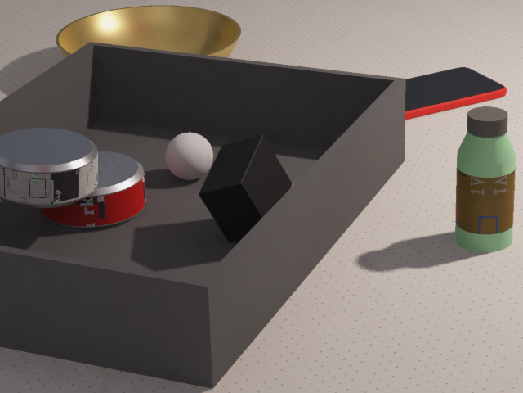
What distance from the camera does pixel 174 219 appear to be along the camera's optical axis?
4.273ft

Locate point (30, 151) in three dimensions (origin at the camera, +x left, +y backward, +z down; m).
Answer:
(0.176, -1.248, -0.035)

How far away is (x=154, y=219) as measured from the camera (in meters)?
1.305

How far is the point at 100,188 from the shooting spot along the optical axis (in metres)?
1.277

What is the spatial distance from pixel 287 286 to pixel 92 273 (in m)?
0.166

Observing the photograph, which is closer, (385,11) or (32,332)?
(32,332)

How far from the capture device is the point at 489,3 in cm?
179.4

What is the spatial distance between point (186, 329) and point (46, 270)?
0.344 ft

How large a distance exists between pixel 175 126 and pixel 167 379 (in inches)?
17.02

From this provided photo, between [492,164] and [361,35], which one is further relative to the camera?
[361,35]

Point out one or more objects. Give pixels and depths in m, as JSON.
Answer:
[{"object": "ball", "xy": [189, 155], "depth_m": 1.349}, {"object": "box", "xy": [243, 186], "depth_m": 1.216}]

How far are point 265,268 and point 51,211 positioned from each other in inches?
9.29

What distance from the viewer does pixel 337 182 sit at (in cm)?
124.8

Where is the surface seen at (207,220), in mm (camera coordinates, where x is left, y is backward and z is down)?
(43, -1299, 19)

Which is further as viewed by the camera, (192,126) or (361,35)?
(361,35)

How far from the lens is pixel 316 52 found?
1.663 m

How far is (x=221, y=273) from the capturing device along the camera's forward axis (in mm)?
1057

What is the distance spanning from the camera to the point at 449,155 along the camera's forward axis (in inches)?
55.64
